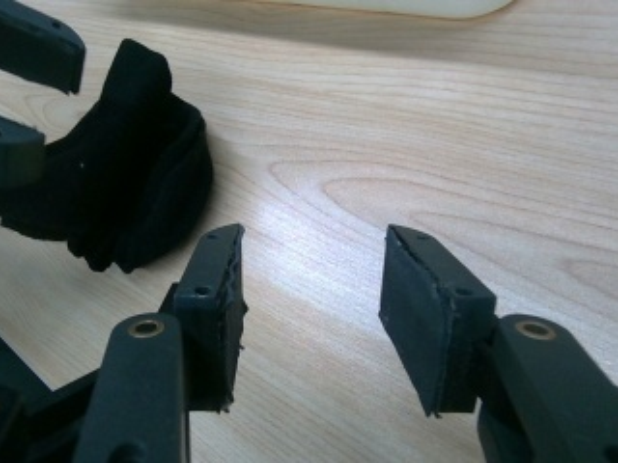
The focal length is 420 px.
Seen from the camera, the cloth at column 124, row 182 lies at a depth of 17.5 cm.
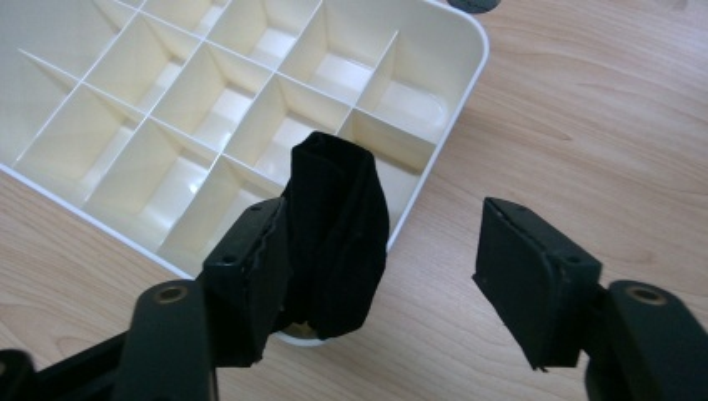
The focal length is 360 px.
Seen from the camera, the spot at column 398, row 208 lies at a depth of 25.1 cm.
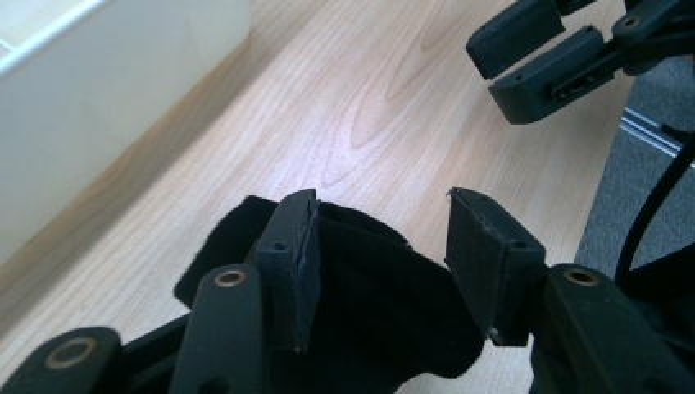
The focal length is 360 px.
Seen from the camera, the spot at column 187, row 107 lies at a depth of 19.6 cm.
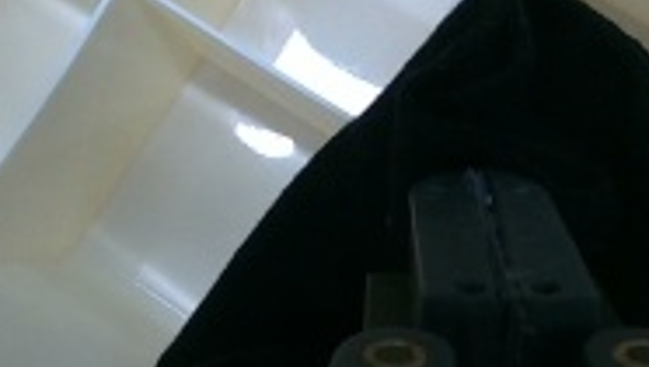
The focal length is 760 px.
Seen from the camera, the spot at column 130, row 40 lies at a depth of 15.9 cm.
